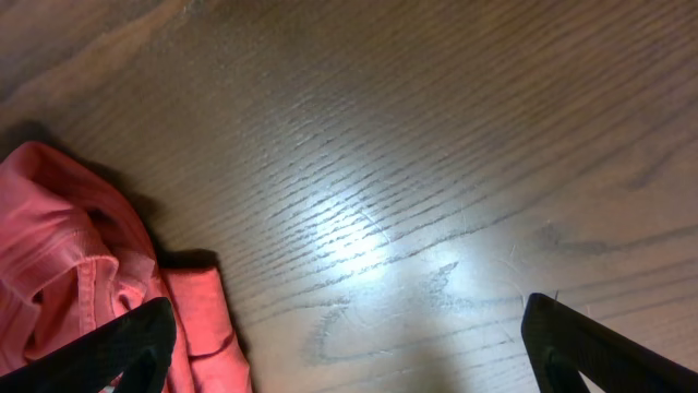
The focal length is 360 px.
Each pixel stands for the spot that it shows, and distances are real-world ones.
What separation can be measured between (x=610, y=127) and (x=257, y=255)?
0.660ft

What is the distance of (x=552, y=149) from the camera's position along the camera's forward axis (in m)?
0.178

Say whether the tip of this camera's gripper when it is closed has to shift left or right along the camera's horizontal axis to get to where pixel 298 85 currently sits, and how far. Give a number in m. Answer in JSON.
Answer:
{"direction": "left", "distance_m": 0.023}

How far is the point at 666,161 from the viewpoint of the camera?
0.178 meters

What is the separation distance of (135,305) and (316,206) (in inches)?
4.66

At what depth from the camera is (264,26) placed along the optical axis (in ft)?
0.529

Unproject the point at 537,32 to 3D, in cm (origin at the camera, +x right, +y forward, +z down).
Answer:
(8.5, 15.6, -7.3)

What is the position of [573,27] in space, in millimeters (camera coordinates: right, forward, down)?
(100, 155, -74)

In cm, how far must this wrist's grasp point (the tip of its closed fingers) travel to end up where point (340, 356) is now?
17.2

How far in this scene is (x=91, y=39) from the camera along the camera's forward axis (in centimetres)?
16.8

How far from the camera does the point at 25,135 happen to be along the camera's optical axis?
0.190m

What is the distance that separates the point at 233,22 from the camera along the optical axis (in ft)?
0.529

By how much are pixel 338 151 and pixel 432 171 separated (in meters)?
0.051

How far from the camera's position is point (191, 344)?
228 millimetres

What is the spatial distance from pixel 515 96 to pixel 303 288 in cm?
16.1

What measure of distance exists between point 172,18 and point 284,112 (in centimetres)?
6.5

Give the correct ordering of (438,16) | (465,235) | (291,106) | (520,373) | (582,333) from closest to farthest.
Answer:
1. (582,333)
2. (438,16)
3. (291,106)
4. (465,235)
5. (520,373)

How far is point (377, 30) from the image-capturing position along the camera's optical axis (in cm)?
16.0

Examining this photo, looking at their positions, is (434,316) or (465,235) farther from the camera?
(434,316)

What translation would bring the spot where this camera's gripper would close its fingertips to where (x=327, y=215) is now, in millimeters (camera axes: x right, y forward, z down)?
(-10, 107, -23)

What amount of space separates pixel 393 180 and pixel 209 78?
10.6 cm

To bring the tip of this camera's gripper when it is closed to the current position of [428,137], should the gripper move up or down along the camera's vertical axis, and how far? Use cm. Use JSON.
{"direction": "up", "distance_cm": 6.4}

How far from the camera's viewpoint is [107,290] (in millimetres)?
192

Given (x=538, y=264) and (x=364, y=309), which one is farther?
(x=364, y=309)

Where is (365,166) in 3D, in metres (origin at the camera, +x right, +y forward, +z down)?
(0.011, 0.188, -0.015)

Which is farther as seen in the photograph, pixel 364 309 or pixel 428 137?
pixel 364 309

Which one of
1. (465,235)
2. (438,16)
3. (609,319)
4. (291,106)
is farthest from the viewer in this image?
(609,319)
